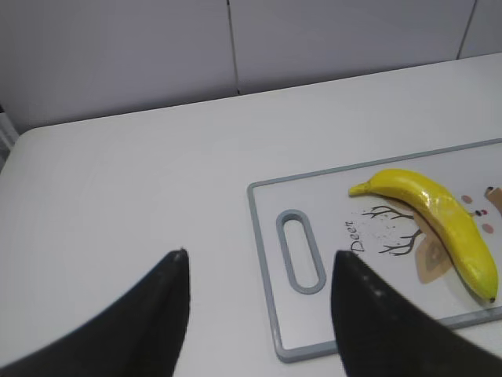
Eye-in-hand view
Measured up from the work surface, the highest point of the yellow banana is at 3 cm.
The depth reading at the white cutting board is 43 cm.
